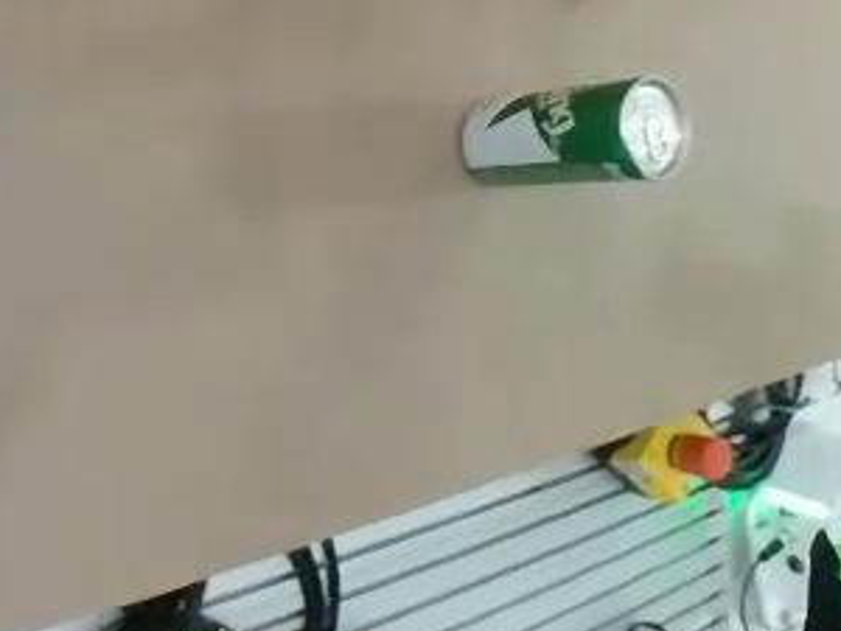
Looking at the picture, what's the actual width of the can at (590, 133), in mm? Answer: 49
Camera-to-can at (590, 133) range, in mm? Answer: 498
